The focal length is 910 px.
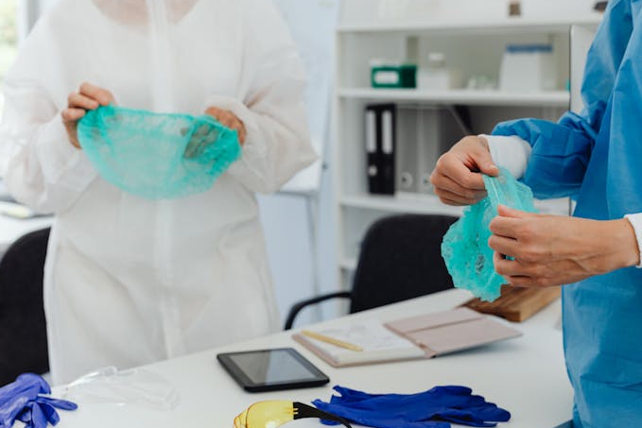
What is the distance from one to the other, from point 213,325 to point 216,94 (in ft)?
1.67

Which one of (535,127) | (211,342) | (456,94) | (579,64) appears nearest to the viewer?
(535,127)

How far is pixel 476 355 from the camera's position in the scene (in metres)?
1.66

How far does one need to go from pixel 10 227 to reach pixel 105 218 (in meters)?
1.51

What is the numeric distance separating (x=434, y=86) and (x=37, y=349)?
1.70 metres

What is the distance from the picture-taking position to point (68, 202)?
1.97m

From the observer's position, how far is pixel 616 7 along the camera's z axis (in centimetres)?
126

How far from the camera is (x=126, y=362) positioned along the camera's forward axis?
199cm

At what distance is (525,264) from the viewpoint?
102 centimetres

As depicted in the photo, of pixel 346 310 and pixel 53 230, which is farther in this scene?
pixel 346 310

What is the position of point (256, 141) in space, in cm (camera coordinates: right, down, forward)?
(-14, -16, 196)

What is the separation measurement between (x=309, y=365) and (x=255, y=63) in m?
0.76

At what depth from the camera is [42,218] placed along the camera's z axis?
351 cm

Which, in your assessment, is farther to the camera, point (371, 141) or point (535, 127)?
point (371, 141)

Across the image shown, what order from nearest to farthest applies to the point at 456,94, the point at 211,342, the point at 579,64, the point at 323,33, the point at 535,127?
the point at 535,127 < the point at 579,64 < the point at 211,342 < the point at 456,94 < the point at 323,33

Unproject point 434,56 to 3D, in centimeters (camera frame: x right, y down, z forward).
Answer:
(42, -58, 332)

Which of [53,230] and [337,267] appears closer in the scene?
[53,230]

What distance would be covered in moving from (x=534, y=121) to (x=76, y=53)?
3.55 feet

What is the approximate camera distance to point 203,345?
2022 millimetres

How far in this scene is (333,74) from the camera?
379 cm

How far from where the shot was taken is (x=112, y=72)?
6.43 ft

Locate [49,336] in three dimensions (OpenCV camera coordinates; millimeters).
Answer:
(-606, 274, 2034)

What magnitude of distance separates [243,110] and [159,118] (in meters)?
0.19
